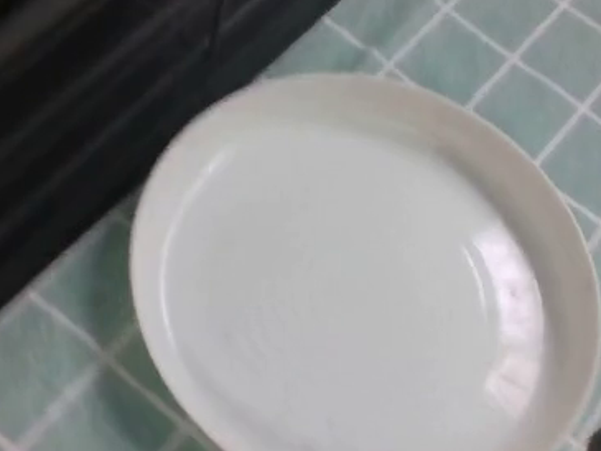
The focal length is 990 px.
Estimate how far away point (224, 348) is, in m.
0.384
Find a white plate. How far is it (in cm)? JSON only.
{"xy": [363, 275], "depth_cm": 40.6}
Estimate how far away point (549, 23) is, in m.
0.479
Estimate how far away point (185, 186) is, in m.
0.402
